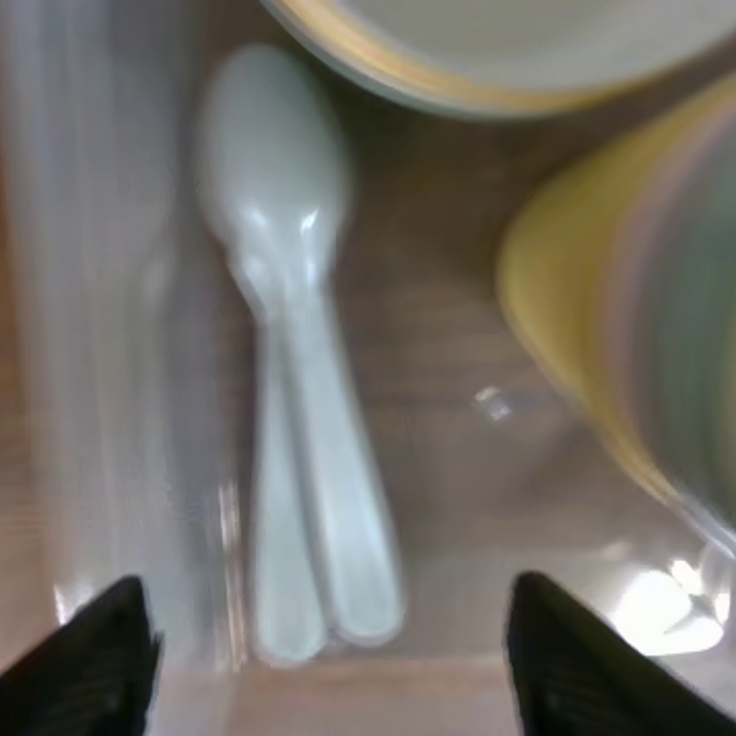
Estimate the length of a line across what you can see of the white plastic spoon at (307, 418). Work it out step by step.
Real size ≈ 17.0 cm
Opposite edges: (259, 46), (334, 626)
Apparent size = √((334 - 259)² + (626 - 46)²) = 585 px
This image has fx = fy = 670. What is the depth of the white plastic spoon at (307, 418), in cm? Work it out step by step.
Depth = focal length · real size / apparent size = 670 · 17.0 / 585 = 19.5 cm
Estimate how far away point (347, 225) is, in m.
0.187
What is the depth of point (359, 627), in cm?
20.9
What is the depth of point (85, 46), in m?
0.175
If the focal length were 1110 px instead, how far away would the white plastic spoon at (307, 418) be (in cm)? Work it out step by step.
Depth = focal length · real size / apparent size = 1110 · 17.0 / 585 = 32.3 cm
